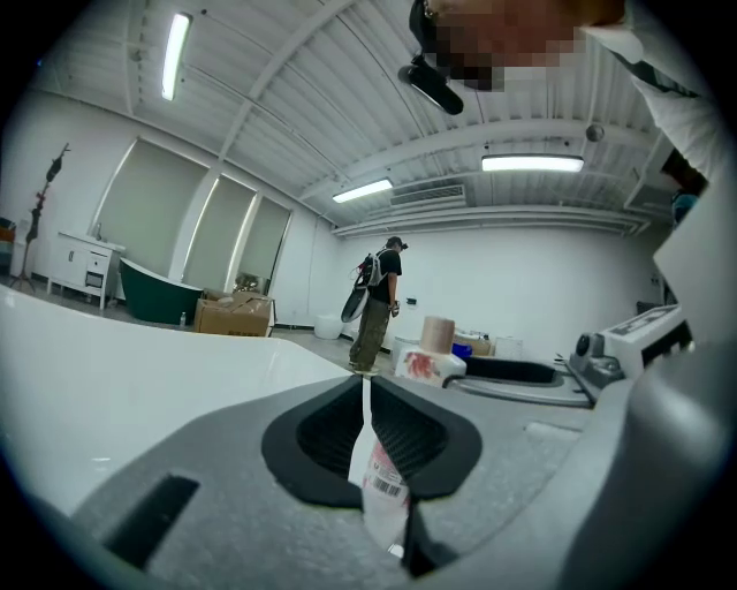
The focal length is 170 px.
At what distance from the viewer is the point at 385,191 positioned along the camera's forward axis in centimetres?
296.4

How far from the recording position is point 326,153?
226.0 centimetres

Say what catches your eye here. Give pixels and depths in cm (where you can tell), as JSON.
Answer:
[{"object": "bottle", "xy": [431, 357]}, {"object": "person", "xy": [374, 305], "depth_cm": 205.7}]

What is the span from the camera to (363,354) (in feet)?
6.993

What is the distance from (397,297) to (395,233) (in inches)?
56.72

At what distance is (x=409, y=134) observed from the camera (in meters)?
1.712

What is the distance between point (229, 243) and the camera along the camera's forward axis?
2710mm

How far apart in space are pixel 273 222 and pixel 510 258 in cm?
454.0

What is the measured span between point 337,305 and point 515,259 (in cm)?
378.7

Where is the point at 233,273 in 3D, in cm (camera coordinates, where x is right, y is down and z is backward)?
(-259.4, -36.0, -283.7)

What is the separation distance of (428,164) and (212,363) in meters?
3.037

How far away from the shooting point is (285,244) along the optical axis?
3.506m

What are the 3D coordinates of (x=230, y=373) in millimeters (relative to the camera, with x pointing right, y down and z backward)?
(-417, 248, -418)

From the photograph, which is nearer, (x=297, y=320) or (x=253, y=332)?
(x=253, y=332)

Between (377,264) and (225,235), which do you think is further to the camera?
(225,235)

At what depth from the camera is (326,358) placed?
94.99 inches

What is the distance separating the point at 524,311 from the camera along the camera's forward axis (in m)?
2.103

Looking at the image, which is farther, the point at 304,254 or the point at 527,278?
the point at 304,254
